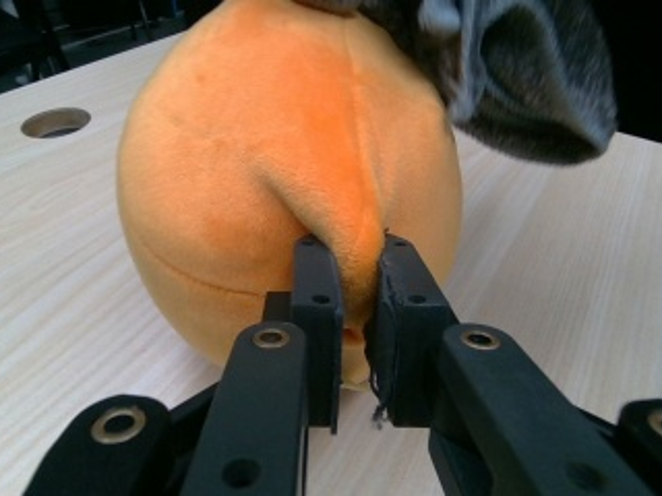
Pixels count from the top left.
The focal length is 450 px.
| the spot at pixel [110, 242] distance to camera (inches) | 9 |
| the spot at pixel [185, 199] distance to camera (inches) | 4 |
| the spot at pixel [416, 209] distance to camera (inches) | 5 |
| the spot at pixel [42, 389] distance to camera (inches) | 7 |
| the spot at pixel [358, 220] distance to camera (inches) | 4 |
